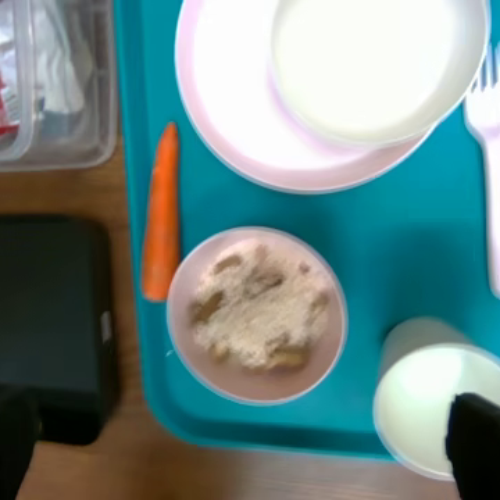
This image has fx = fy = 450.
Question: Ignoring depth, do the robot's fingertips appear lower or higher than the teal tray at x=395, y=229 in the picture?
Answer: lower

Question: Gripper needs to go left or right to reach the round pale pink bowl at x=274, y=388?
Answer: right

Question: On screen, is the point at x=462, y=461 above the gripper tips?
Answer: no

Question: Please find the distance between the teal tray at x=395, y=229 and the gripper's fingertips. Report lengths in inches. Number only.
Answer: 9.7

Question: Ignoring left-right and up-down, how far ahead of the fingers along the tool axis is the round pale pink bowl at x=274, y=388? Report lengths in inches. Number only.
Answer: 6.5

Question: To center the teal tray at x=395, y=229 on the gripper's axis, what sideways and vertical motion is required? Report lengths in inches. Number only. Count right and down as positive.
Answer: [4.1, 2.0]

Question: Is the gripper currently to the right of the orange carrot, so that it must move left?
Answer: yes

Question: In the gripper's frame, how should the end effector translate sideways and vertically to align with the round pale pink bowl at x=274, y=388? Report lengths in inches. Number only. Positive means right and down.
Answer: [0.9, 5.8]

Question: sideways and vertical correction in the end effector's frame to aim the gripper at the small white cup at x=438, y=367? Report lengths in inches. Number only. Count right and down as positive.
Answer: [4.1, 3.5]

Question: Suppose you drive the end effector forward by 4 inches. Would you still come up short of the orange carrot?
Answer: yes

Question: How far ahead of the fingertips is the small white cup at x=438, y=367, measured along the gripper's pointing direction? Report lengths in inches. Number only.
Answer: 4.7

